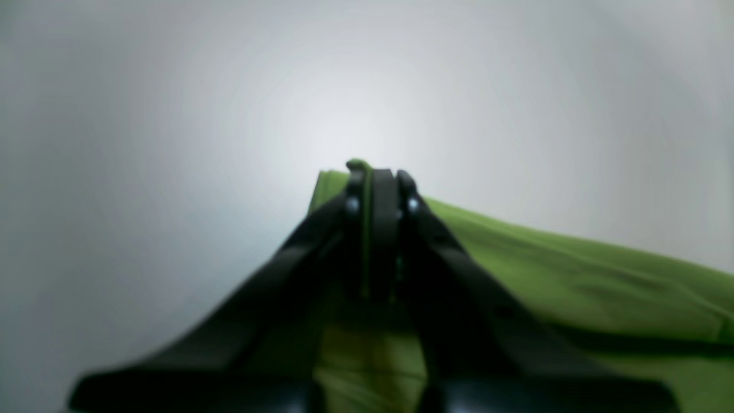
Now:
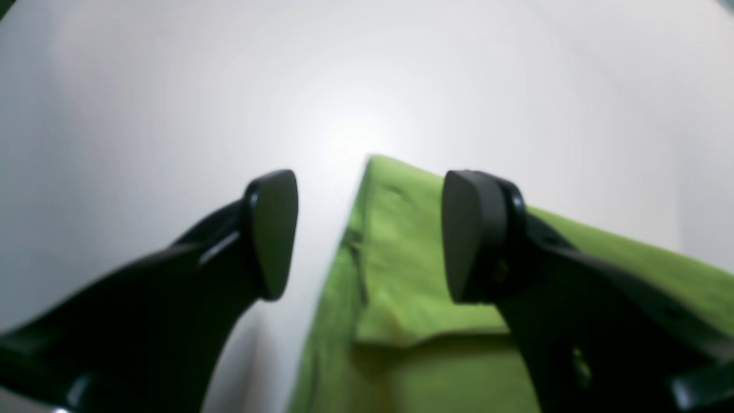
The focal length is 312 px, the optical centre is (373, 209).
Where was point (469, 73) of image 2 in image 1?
[448, 76]
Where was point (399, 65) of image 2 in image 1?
[348, 73]
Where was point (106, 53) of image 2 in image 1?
out of view
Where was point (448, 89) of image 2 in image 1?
[418, 102]
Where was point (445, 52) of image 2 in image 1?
[414, 49]
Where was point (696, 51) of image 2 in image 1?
out of view
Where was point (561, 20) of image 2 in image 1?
out of view
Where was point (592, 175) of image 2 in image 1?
[628, 212]
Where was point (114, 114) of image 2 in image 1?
out of view
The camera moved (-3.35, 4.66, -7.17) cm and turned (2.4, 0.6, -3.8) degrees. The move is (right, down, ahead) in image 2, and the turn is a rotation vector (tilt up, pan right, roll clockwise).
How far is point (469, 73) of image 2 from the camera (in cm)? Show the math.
In image 1: (448, 76)
Lens distortion: small
Without the rotation = (448, 76) rotated by (-2.4, -0.6, 3.8) degrees = (451, 97)
Shift in y = 97 - 73 = 24 px
Pixels from centre = 97 - 209 = -112 px
Depth = (focal length * move down - pixels from centre * move ahead) / shift = (312 * 4.66 - (-112) * (-7.17)) / 24 = (1453.92 - 803.04) / 24 = 650.88 / 24 = 27.1 cm
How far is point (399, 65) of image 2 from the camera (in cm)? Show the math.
In image 1: (348, 73)
Lens distortion: small
Without the rotation = (348, 73) rotated by (-2.4, -0.6, 3.8) degrees = (354, 87)
Shift in x = 354 - 399 = -45 px
Pixels from centre = 354 - 373 = -19 px
Depth = (focal length * move right - pixels from centre * move ahead) / shift = (312 * (-3.35) - (-19) * (-7.17)) / (-45) = (-1045.2 - 136.23) / (-45) = -1181.43 / (-45) = 26.3 cm
